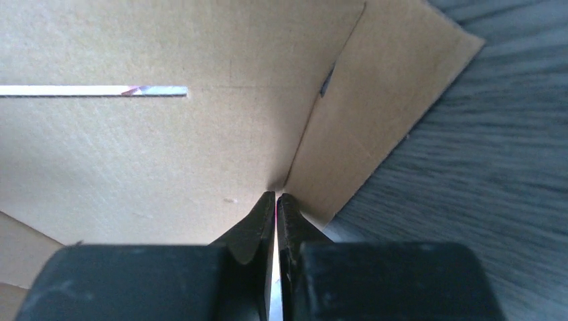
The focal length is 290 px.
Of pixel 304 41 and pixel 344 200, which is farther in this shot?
pixel 344 200

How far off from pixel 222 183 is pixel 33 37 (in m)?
0.085

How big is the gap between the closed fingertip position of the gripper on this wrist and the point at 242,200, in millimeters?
17

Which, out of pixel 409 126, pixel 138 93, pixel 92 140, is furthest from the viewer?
pixel 92 140

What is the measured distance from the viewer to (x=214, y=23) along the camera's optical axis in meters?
0.075

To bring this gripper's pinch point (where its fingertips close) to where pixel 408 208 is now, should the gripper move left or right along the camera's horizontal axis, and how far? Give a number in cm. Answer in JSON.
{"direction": "right", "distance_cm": 3.8}

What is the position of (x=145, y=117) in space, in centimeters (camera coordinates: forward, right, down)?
(10.4, -4.9, -1.7)

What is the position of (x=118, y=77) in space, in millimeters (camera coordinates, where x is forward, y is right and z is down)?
(90, -51, -27)

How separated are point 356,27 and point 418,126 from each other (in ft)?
0.094

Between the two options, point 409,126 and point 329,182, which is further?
point 329,182

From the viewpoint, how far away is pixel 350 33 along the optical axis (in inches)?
2.94

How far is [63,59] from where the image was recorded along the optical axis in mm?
85

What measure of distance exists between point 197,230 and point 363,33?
159 mm

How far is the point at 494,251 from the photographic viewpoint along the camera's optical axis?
6.4cm

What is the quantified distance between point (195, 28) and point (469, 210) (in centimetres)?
8.1

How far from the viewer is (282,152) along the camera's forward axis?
11.9cm

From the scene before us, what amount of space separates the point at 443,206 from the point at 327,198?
0.157 feet

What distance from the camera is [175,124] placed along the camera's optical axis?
10.7cm

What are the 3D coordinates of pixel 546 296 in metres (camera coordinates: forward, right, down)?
(0.059, 0.055, 0.027)

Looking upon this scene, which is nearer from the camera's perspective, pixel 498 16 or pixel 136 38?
pixel 498 16

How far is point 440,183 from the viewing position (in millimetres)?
68

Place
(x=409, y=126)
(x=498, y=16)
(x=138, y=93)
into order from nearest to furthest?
(x=498, y=16) < (x=409, y=126) < (x=138, y=93)

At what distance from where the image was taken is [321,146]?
102mm

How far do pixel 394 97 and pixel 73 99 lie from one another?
0.103 m

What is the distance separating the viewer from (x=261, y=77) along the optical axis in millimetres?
89

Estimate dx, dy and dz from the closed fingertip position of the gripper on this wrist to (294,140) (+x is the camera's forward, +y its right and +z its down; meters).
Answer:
(-0.036, 0.008, -0.027)
